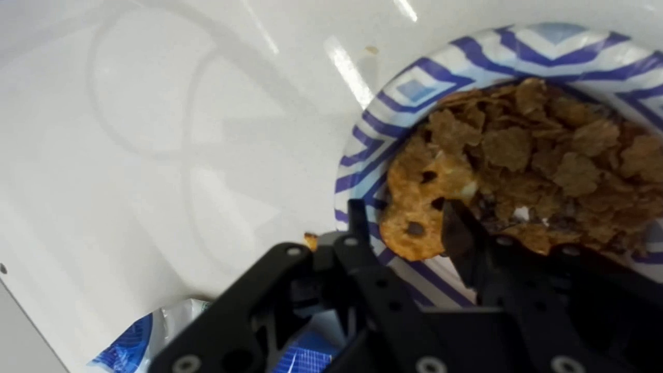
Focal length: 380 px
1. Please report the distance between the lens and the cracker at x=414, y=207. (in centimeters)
About 17.9cm from the camera.
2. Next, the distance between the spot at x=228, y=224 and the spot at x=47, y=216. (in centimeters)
It's about 18.3cm.
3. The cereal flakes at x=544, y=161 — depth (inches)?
Estimated at 6.0in.
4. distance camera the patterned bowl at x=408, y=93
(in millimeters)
The depth is 152mm.
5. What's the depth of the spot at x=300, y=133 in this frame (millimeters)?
About 203mm from the camera.
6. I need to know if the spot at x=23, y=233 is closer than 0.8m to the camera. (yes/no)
yes
